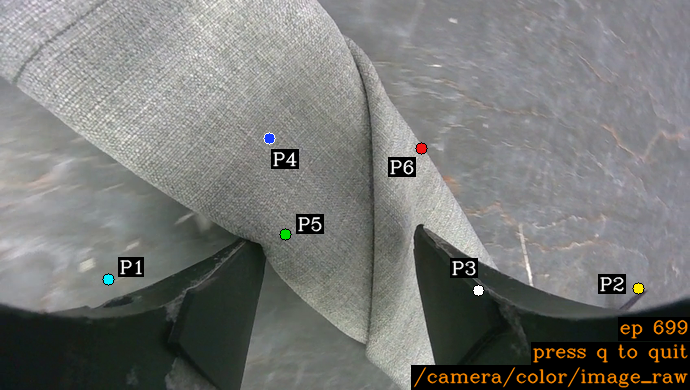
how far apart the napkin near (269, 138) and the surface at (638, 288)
15.3 in

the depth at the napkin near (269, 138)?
5.3 in

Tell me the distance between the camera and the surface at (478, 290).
3.2 in

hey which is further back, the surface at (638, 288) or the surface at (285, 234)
the surface at (638, 288)

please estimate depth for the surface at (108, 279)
5.1 in

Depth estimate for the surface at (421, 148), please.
6.9 in

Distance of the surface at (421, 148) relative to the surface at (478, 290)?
4.1 in

